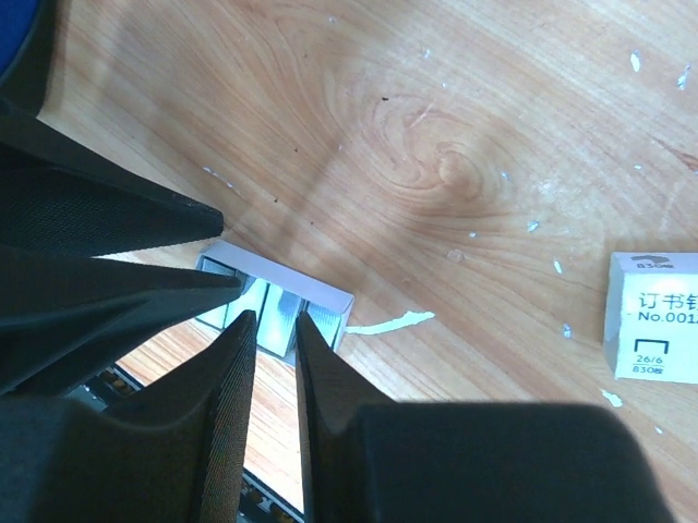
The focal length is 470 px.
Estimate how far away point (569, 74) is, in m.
0.12
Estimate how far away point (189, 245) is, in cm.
18.4
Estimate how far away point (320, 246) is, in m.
0.16
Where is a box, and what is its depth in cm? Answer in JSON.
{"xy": [681, 331], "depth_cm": 11.2}
